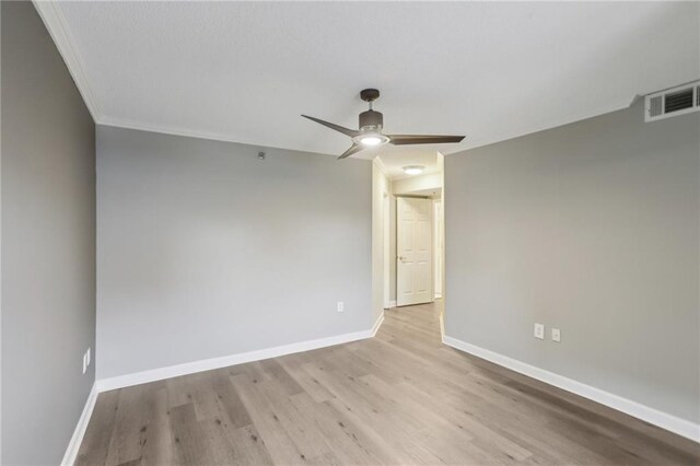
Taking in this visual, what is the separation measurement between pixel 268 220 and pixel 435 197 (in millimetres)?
3932

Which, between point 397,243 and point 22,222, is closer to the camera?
point 22,222

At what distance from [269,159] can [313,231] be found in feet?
3.19

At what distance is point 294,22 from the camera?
1.62 meters

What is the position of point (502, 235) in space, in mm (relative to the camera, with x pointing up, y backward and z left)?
(-29, -3500, -1613)

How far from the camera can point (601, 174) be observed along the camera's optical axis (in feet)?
8.92

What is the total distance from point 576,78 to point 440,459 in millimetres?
2612

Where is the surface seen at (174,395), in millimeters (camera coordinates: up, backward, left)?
(-1397, -2848, 1510)

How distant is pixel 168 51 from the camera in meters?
1.89

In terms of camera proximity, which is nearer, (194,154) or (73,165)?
(73,165)

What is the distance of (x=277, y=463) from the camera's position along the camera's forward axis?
2.02 metres

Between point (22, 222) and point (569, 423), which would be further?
point (569, 423)

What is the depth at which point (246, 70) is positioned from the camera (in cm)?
210

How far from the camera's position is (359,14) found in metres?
1.57

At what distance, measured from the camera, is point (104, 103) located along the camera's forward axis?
2.60 m

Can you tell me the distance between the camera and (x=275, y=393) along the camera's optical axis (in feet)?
9.46

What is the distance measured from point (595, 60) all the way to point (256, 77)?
2.10 m

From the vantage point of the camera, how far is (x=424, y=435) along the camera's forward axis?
2.28 metres

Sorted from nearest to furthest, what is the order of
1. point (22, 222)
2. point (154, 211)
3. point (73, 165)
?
point (22, 222) < point (73, 165) < point (154, 211)

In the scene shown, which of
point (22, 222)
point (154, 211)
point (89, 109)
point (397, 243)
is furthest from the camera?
point (397, 243)

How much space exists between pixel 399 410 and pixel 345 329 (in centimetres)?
170

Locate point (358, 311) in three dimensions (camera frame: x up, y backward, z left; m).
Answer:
(-1.03, -4.35, -0.11)

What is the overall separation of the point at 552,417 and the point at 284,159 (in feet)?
11.3
